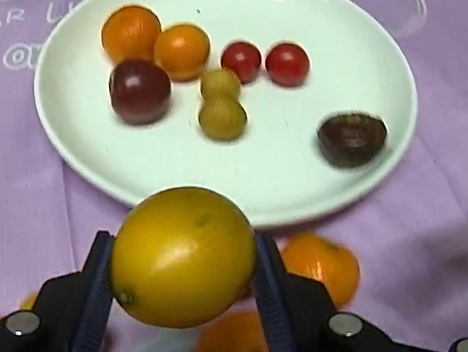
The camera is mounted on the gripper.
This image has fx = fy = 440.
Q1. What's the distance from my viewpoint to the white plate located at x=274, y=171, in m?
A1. Roughly 0.252 m from the viewpoint.

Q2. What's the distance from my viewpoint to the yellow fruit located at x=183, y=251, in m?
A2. Roughly 0.099 m from the viewpoint.

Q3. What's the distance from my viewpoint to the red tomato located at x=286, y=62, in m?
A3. Roughly 0.285 m from the viewpoint.

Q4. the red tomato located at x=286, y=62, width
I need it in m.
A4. My estimate is 0.030 m.

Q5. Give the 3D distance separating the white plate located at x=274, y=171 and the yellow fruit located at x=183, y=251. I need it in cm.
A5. ~16.2 cm

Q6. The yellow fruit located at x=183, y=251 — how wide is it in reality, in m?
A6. Roughly 0.036 m.

